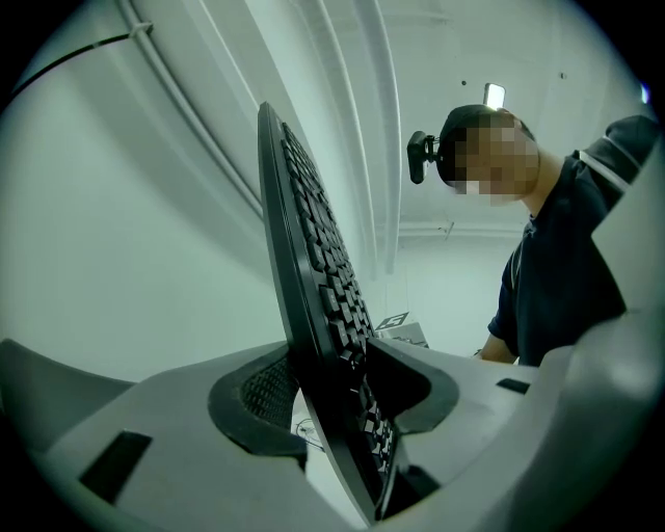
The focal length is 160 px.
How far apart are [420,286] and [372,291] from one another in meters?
0.740

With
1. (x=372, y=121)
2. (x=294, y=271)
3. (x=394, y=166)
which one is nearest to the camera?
(x=294, y=271)

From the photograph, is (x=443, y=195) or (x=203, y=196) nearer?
(x=203, y=196)

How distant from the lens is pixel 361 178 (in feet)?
3.084

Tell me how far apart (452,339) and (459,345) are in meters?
0.142

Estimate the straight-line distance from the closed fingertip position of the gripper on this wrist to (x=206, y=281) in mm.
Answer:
633

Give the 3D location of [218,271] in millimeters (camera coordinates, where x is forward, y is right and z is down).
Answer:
(568, -467, 26)

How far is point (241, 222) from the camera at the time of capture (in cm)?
69.2

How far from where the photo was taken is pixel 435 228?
247.4cm

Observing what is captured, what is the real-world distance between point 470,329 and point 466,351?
1.042 feet

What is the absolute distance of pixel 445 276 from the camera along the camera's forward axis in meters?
2.169

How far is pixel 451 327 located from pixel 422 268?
0.990 metres

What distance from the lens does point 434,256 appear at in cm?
239.1

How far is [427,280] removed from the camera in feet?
7.185

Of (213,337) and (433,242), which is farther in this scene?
(433,242)

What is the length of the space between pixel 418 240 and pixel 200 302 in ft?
9.912

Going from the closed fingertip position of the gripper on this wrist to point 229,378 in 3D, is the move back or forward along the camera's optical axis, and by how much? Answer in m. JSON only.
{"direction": "back", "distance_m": 0.057}

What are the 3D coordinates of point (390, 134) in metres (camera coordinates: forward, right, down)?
(0.626, 0.292, -0.656)

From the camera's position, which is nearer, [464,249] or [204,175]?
[204,175]

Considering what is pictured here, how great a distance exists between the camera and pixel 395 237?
1.459m

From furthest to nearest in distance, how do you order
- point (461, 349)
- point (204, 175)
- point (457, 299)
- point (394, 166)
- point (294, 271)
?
point (457, 299) → point (461, 349) → point (394, 166) → point (204, 175) → point (294, 271)

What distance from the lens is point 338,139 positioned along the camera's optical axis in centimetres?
77.2

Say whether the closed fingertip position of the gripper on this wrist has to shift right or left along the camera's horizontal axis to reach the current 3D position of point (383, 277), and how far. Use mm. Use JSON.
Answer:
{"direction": "right", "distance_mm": 780}

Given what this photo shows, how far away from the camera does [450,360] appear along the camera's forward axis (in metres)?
0.062

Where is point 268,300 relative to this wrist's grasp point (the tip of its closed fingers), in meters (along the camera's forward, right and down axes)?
(0.769, -0.382, 0.157)

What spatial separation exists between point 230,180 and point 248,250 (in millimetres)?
355

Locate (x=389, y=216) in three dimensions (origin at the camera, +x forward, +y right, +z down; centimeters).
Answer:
(124.6, 48.1, -41.0)
